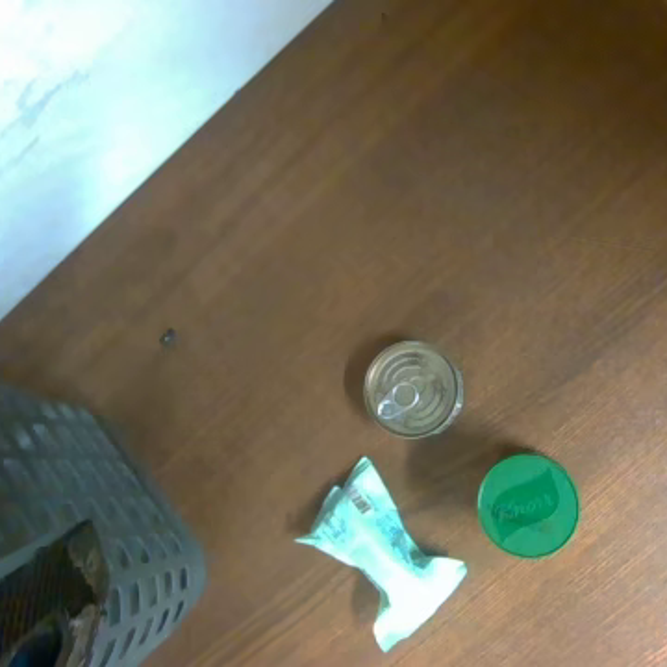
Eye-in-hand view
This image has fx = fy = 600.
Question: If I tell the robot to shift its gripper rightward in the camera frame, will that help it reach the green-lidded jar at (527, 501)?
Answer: yes

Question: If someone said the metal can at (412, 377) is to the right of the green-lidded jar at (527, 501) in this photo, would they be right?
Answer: no

